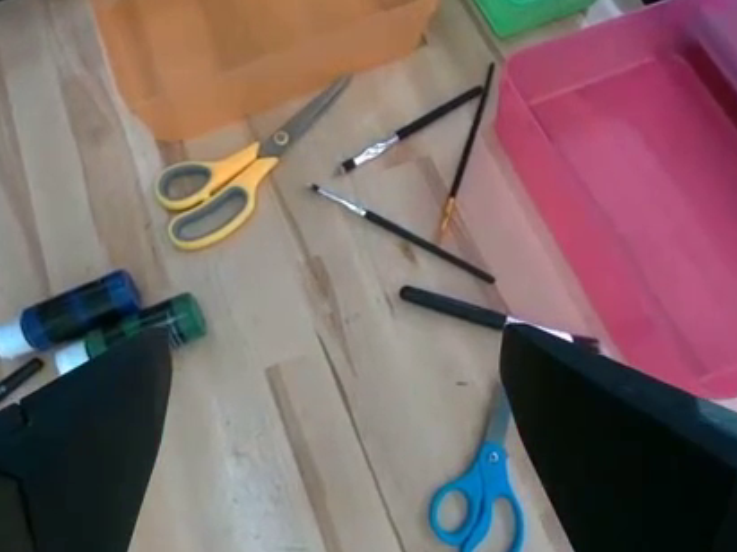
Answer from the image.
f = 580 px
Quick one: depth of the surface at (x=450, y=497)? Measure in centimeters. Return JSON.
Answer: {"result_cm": 38.6}
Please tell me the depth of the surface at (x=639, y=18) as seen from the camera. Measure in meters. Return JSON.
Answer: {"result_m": 0.442}
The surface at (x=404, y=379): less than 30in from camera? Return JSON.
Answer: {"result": true}
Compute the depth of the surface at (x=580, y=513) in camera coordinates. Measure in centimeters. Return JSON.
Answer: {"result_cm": 9.0}
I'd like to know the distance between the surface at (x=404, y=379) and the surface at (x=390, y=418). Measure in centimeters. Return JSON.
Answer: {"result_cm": 2.8}
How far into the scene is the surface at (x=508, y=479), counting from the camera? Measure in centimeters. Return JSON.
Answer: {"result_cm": 39.0}
